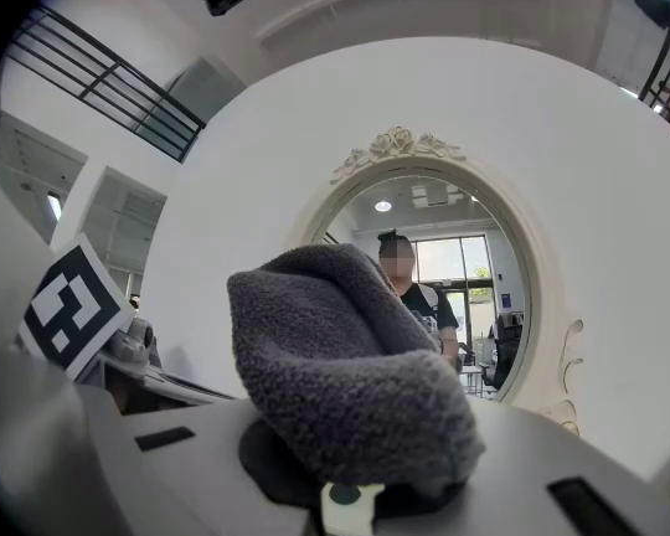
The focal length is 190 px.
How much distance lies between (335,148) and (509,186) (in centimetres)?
42.1

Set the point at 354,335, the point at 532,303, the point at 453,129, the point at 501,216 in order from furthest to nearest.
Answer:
the point at 453,129 > the point at 501,216 > the point at 532,303 > the point at 354,335

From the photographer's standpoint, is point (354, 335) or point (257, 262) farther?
point (257, 262)

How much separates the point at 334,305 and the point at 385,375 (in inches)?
1.49

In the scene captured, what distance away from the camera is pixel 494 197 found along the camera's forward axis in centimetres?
26.2

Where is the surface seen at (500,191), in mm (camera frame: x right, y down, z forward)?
(288, -145, 249)

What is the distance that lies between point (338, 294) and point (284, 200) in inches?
18.49

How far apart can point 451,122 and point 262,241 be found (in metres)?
0.55

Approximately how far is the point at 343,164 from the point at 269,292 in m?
0.44

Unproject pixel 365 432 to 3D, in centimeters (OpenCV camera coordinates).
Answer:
(0.8, 5.0, 4.5)

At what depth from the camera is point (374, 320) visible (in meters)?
0.08

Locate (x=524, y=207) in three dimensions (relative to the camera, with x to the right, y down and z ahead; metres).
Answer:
(0.317, -0.113, 0.222)

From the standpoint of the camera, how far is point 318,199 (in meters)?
0.44

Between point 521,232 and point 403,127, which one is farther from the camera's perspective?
point 403,127

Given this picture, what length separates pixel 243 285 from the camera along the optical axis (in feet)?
0.27

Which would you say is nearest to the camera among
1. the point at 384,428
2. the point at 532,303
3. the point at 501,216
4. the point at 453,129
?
the point at 384,428

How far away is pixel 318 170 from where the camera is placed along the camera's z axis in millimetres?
468

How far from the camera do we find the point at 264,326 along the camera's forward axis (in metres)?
0.07

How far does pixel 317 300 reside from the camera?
81 mm

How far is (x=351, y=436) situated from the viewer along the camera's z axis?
1.78 inches

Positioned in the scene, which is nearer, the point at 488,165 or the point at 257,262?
the point at 488,165

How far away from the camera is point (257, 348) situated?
67mm
